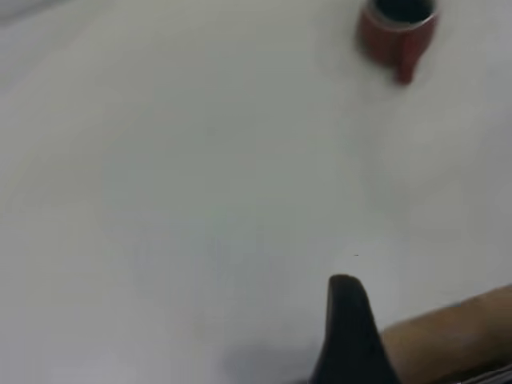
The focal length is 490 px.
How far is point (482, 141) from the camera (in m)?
0.598
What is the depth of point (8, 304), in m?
0.623
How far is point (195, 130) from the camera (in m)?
0.647
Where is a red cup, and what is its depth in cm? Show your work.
Location: (395, 35)
Edge pixels: (362, 42), (430, 42)
Size in the image = 430 - 362 = 68 px
Physical size: about 7.8 cm
Distance from the camera = focal length * physical size / size in the image = 490 * 7.8 / 68 = 56.2 cm
